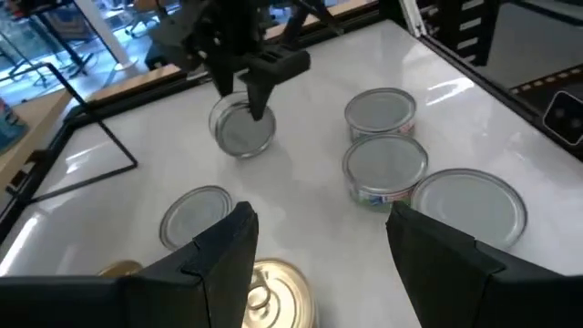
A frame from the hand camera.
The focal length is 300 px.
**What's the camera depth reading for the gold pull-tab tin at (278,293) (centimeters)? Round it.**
Roughly 23 centimeters from the viewpoint.

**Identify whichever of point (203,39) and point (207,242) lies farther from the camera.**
Point (203,39), it's more distant.

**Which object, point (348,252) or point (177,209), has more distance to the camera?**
point (177,209)

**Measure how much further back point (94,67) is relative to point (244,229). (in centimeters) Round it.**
About 337 centimeters.

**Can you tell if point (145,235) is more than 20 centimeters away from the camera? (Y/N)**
Y

